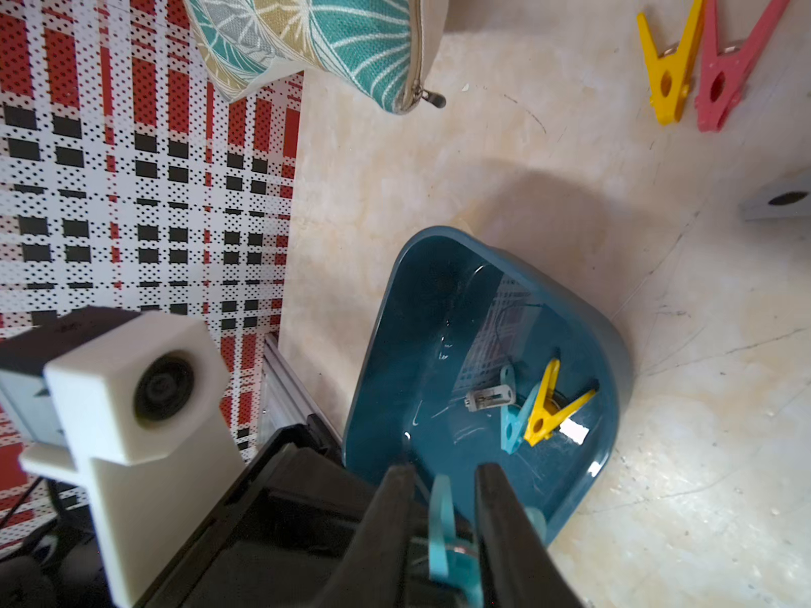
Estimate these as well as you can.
### If image x increased to the left instead, would the x of the red clothespin at x=726, y=70 minus the x of the light blue clothespin at x=513, y=416 be negative or positive?
negative

### If the light blue clothespin at x=513, y=416 were put where the red clothespin at x=726, y=70 is and the red clothespin at x=726, y=70 where the light blue clothespin at x=513, y=416 is, would the red clothespin at x=726, y=70 be moving toward the camera?
no

### From the camera's view, which of right or left makes the statement 'the red clothespin at x=726, y=70 lies to the ___ of the light blue clothespin at x=513, y=416' true?
right

